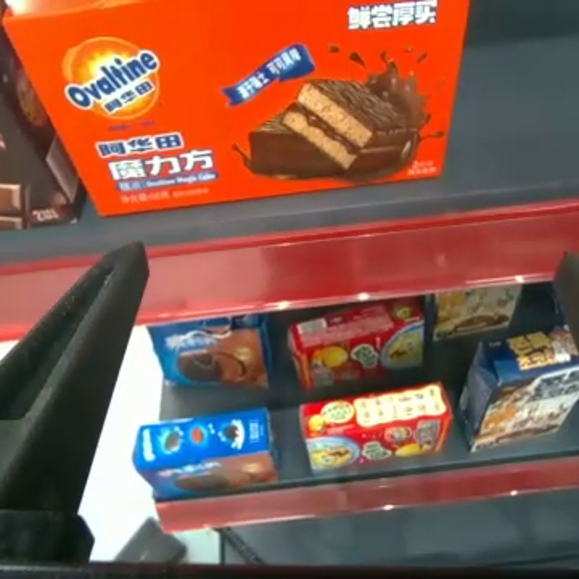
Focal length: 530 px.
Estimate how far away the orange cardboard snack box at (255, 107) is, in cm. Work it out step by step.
Real size ~ 17.5 cm
Edge pixels: (45, 107), (451, 107)
Size in pixels = 451 - 45 = 406 px
Depth = focal length * real size / size in pixels = 530 * 17.5 / 406 = 22.8 cm
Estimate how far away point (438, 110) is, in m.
0.237
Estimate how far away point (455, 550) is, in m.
0.931
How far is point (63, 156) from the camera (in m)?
0.255
